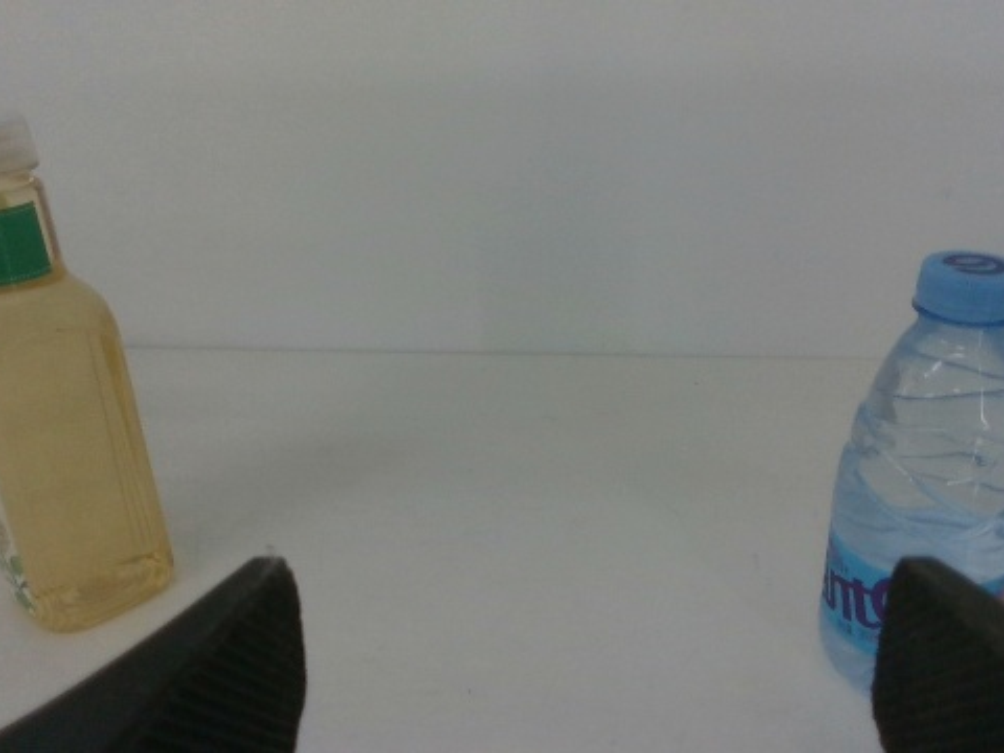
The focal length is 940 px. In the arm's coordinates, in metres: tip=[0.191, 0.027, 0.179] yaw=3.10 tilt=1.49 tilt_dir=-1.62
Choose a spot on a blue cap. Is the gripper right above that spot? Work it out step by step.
Blue cap: at (971, 283)
Where the gripper would land: below the picture
Error right in the picture: about 0.124 m
Error up in the picture: about 0.179 m
Picture right, in the arm's axes = (cos(yaw), sin(yaw)) = (cos(3.10), sin(3.10)) = (-0.999, 0.042)
Picture up, in the arm's axes = (-sin(yaw), cos(yaw)) = (-0.042, -0.999)
Move = error right * picture right + error up * picture up = 0.124 * (-0.999, 0.042) + 0.179 * (-0.042, -0.999) = (-0.131, -0.174) m
New position = tip + move = (0.191, 0.027) + (-0.131, -0.174) = (0.060, -0.147) m
Distance to move = sqrt((-0.131)^2 + (-0.174)^2) = 0.218 m
Lined up (within 0.02 m)? 0.218 >= 0.02, so no
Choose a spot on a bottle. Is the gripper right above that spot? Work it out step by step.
Bottle: at (24, 331)
Where the gripper would land: below the picture
Error right in the picture: about -0.191 m
Error up in the picture: about 0.221 m
Picture right, in the arm's axes = (cos(yaw), sin(yaw)) = (cos(3.10), sin(3.10)) = (-0.999, 0.042)
Picture up, in the arm's axes = (-sin(yaw), cos(yaw)) = (-0.042, -0.999)
Move = error right * picture right + error up * picture up = -0.191 * (-0.999, 0.042) + 0.221 * (-0.042, -0.999) = (0.182, -0.229) m
New position = tip + move = (0.191, 0.027) + (0.182, -0.229) = (0.373, -0.202) m
Distance to move = sqrt(0.182^2 + (-0.229)^2) = 0.293 m
Lined up (within 0.02 m)? 0.293 >= 0.02, so no
